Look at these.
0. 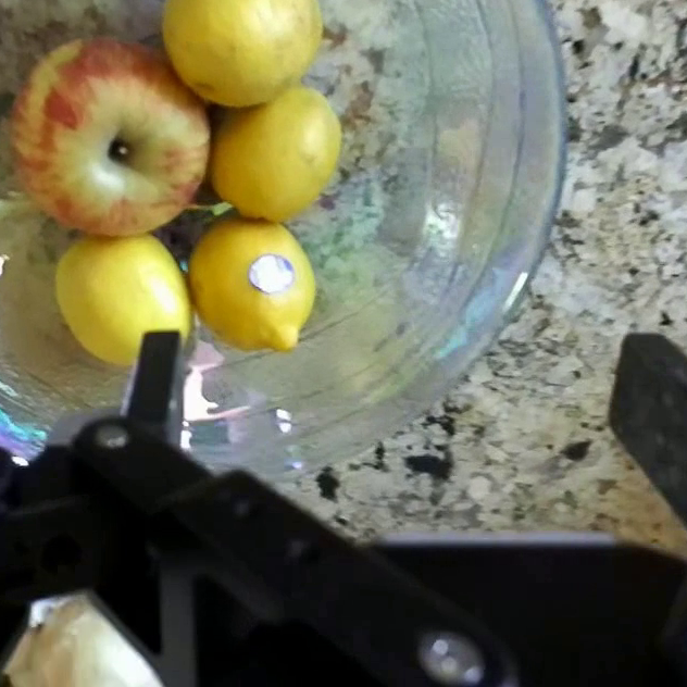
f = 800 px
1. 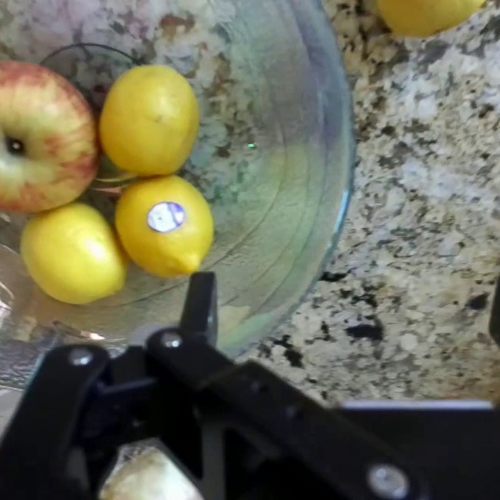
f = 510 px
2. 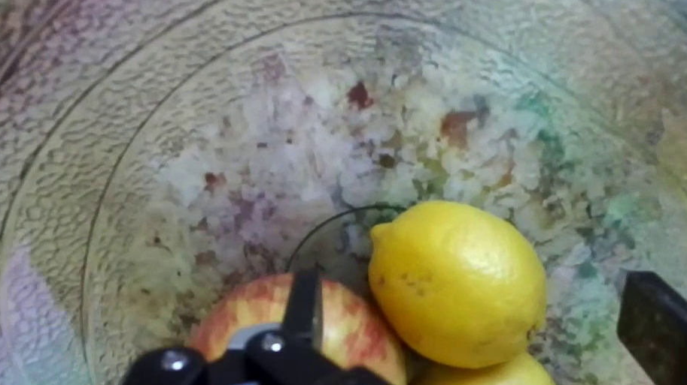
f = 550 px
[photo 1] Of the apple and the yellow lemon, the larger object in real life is the apple.
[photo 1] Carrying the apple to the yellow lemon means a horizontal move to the right in the frame.
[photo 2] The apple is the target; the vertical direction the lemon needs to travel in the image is down.
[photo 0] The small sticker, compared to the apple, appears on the right side in the image.
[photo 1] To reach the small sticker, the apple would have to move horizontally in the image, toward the right.
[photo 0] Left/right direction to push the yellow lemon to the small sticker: right.
